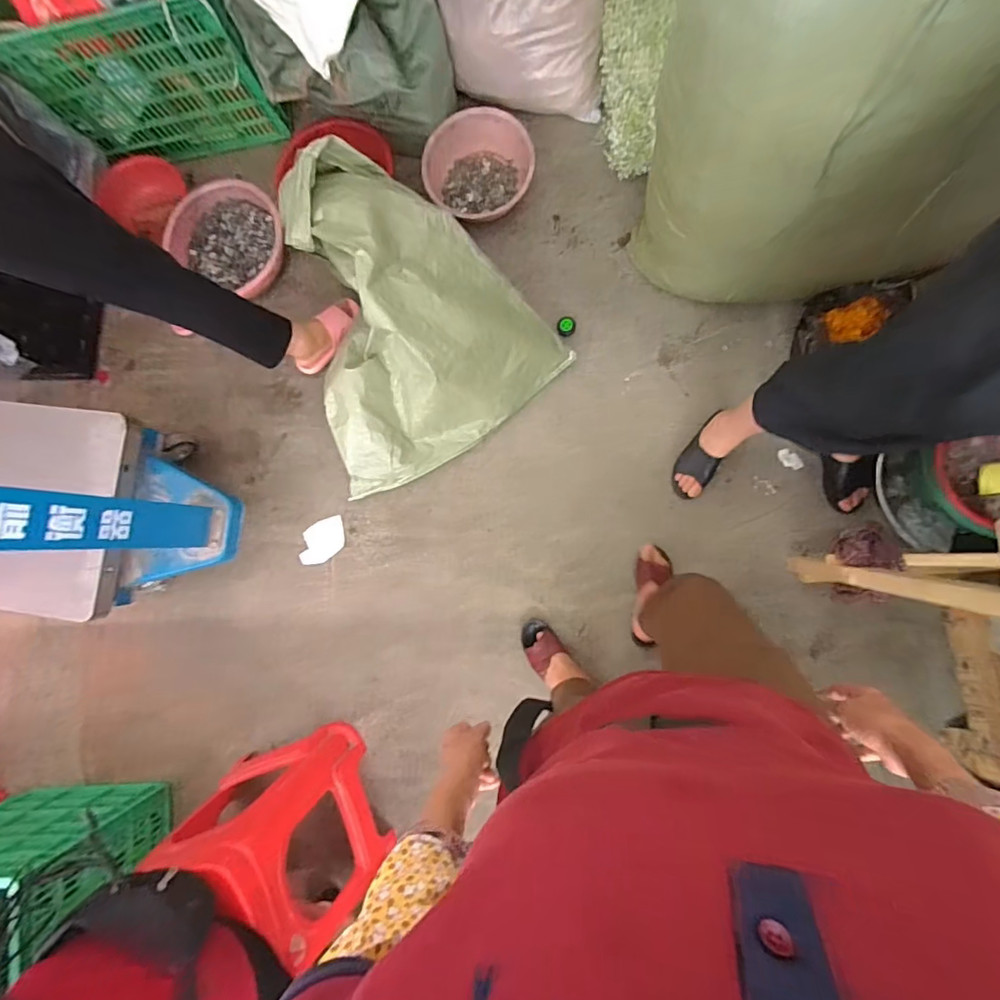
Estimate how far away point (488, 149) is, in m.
1.292
